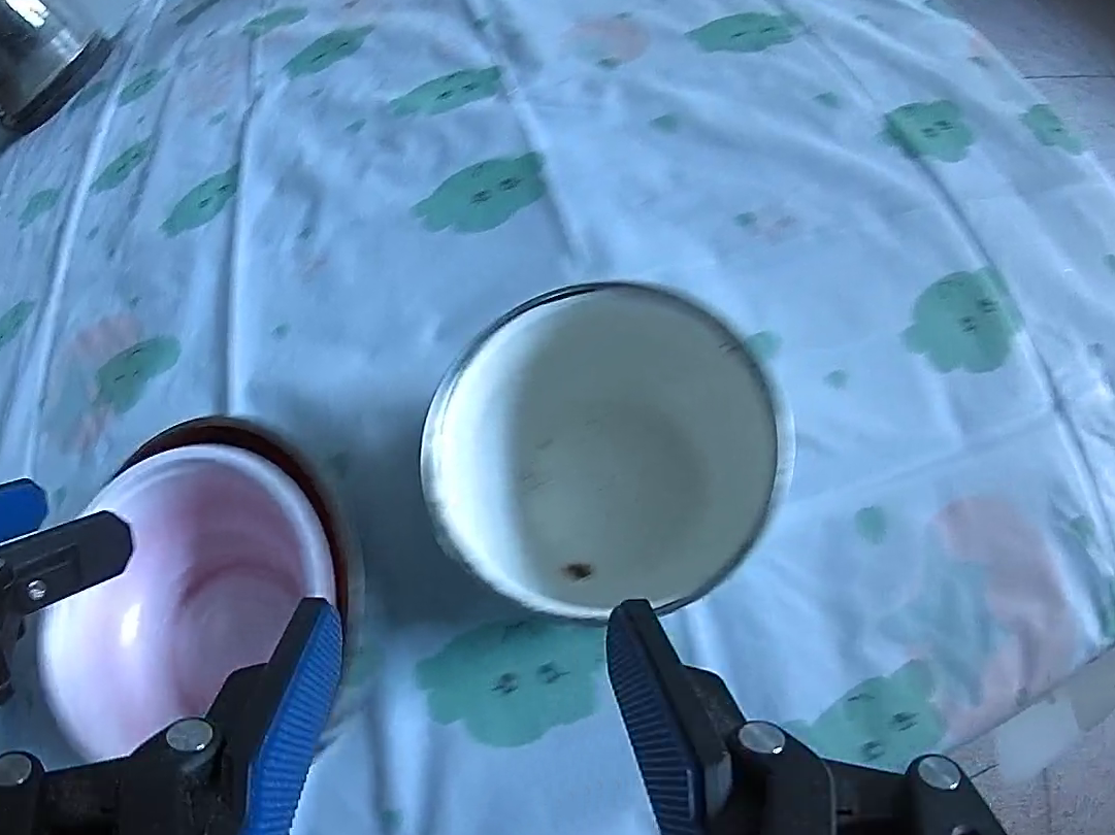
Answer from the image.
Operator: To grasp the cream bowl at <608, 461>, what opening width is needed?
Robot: Around 107 millimeters, I'd say.
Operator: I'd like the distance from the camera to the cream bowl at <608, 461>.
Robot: That's 224 millimeters.
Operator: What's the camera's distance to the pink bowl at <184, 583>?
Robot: Close to 233 millimeters.
